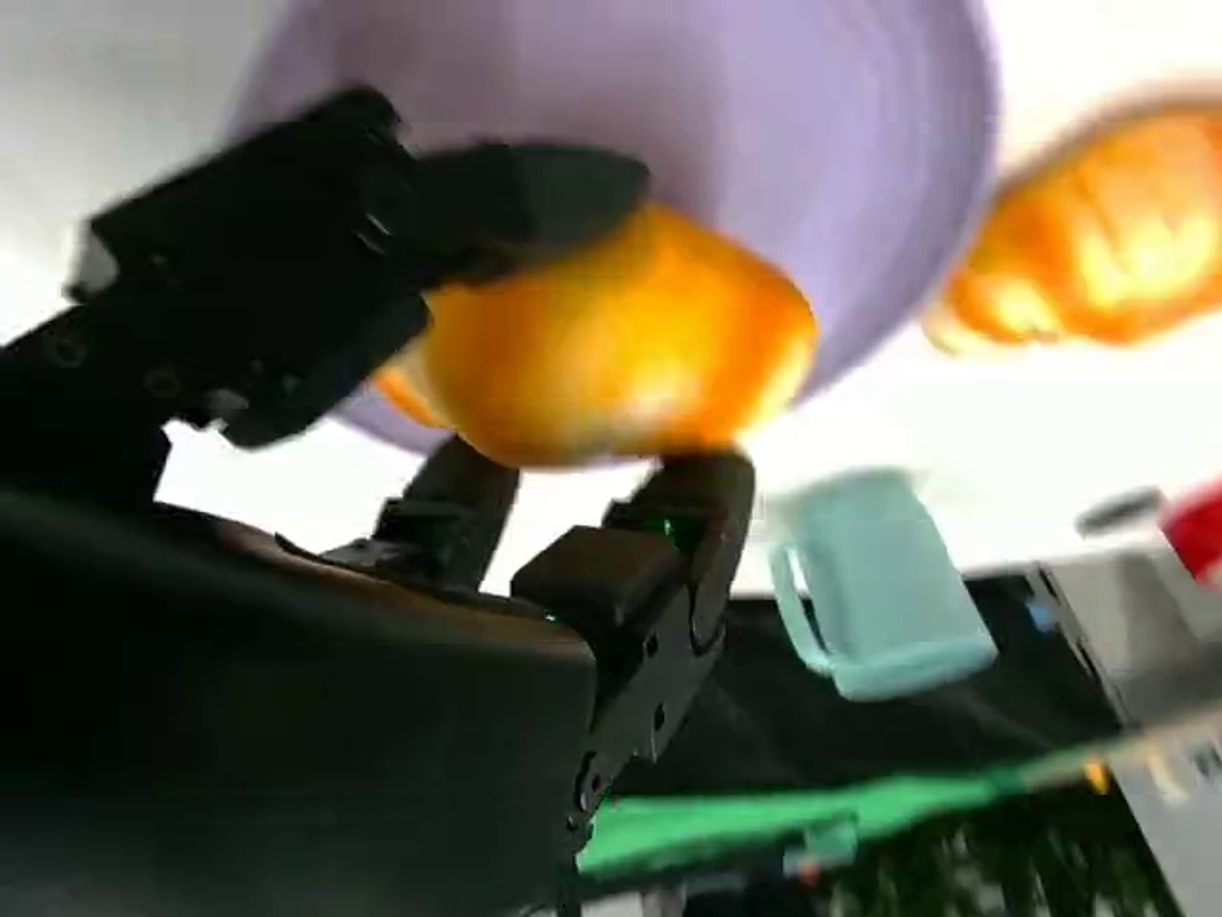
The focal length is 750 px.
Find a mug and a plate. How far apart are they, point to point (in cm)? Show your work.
Mug: pixel (898, 629), depth ≈ 34.4 cm
Plate: pixel (816, 128), depth ≈ 19.5 cm
Gap in the image plane ≈ 18.2 cm
Depth gap = 34.4 − 19.5 = 14.9 cm
Straight-line distance = √(gap in the image plane² + depth gap²) = √(18.2² + 14.9²) = 23.5 cm
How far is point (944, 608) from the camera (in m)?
0.348
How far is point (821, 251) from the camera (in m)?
0.230
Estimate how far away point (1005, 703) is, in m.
0.881
